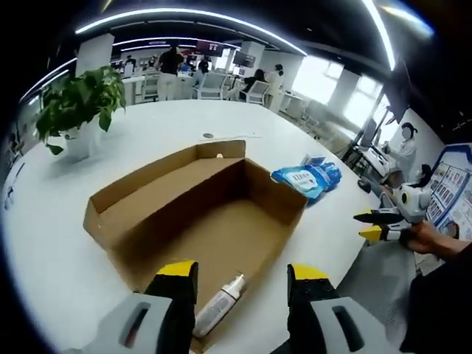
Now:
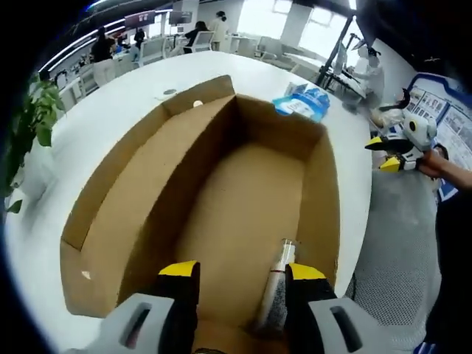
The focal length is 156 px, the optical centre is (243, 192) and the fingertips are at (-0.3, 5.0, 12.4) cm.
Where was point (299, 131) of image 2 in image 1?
[285, 198]
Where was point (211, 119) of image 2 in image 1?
[217, 171]
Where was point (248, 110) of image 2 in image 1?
[250, 172]
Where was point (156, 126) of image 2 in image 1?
[186, 161]
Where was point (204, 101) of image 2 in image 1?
[224, 156]
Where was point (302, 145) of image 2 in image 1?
[286, 211]
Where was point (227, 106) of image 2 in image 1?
[234, 165]
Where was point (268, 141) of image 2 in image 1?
[259, 201]
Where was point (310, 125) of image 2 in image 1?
[294, 195]
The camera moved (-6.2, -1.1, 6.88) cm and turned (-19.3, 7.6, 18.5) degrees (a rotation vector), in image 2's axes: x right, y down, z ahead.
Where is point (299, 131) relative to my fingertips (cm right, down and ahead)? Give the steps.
Match in image 1: (285, 198)
Lens distortion: too large to triangulate
Depth by eye ≈ 22.4 cm
Right of the camera ≈ 9.0 cm
Down from the camera ≈ -9.7 cm
Offset = (right, down, depth) - fingertips = (9.0, -9.7, 22.4) - (-0.3, 5.0, 12.4) = (9.3, -14.7, 10.0) cm
Would the fingertips close on that exact spot? no
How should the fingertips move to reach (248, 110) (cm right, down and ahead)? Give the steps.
Match in image 1: (250, 172)
Lens distortion: small
With the camera's turn undone = (250, 172) rotated by (19.3, -7.6, -18.5) degrees = (212, 117)
Parallax in x = 212 - 248 = -36 px
Pixels from centre = 212 - 243 = -31 px
Depth = (focal length × move right - pixels from centre × move ahead) / parallax = (156 × (-6.2) - (-31) × 6.88) / (-36) = (-967.2 - (-213.28)) / (-36) = -753.92 / (-36) = 20.9 cm
Right of the camera ≈ 0.8 cm
Down from the camera ≈ -12.3 cm
Offset = (right, down, depth) - fingertips = (0.8, -12.3, 20.9) - (-0.3, 5.0, 12.4) = (1.1, -17.3, 8.5) cm
Would the fingertips close on that exact spot? no
